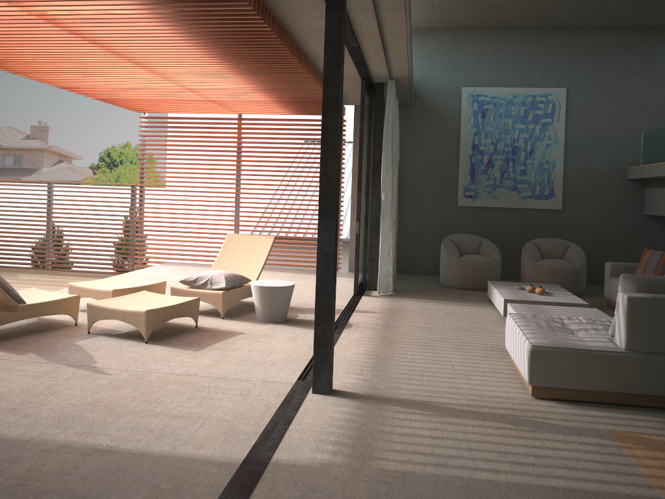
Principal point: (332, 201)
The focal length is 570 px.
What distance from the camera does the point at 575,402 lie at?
384cm

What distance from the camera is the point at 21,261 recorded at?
15467mm

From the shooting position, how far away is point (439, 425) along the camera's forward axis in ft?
11.0

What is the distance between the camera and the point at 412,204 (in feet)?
33.1

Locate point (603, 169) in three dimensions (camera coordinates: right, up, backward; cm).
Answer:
(454, 54, -961)

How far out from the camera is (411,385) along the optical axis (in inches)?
160

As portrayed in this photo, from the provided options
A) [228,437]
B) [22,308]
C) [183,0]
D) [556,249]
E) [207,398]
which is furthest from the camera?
[556,249]

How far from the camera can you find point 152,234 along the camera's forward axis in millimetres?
10839

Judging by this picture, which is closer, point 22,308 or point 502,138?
point 22,308

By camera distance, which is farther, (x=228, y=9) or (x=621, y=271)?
(x=621, y=271)

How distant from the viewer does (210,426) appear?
10.8 feet

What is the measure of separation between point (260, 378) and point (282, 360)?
475 millimetres

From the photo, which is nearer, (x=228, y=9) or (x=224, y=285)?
(x=228, y=9)

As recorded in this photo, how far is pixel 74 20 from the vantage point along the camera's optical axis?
5.02m

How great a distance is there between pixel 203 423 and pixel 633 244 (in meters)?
8.50

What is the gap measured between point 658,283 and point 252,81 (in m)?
5.26

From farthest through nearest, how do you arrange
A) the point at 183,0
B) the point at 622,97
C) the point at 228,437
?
the point at 622,97
the point at 183,0
the point at 228,437

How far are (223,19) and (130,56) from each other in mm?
1916

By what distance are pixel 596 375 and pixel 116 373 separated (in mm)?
3325

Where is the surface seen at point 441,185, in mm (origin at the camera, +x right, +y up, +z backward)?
(1895, 275, -9998)

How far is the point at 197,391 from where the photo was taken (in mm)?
3847

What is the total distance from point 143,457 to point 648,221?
9.13m

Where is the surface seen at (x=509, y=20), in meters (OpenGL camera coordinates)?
(2.90, 2.96, -9.40)
